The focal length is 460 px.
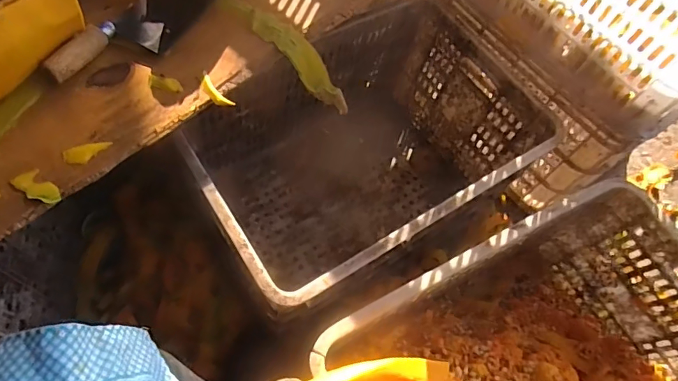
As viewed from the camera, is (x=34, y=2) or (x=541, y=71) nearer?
(x=34, y=2)

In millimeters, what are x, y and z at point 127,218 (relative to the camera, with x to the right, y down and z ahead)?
(-388, 51, 821)

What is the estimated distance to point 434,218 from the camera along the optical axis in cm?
60.4

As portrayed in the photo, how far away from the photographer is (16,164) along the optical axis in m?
0.484

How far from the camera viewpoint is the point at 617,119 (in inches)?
27.02

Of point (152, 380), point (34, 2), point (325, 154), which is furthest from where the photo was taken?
point (325, 154)

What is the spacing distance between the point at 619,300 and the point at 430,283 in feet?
1.267

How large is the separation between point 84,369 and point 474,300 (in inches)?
25.45

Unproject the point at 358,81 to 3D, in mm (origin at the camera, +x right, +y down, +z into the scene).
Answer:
(40, -230, 974)

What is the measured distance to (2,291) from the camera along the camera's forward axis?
21.32 inches

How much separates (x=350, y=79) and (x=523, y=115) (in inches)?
14.32

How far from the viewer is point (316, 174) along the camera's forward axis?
90.8cm

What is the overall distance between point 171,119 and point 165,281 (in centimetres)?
35.6

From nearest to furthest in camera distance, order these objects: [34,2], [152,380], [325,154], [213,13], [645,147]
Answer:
1. [152,380]
2. [34,2]
3. [213,13]
4. [325,154]
5. [645,147]

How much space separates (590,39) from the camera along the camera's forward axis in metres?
0.665

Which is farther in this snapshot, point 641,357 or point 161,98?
point 641,357

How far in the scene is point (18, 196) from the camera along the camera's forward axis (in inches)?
18.45

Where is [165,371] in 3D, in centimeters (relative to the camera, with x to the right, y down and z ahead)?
(-16.1, 16.7, 41.7)

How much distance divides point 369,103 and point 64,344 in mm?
766

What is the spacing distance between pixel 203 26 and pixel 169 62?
70 millimetres

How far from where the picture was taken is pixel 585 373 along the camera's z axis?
0.749 meters

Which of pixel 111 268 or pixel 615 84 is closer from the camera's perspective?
pixel 615 84

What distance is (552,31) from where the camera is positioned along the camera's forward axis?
0.706m
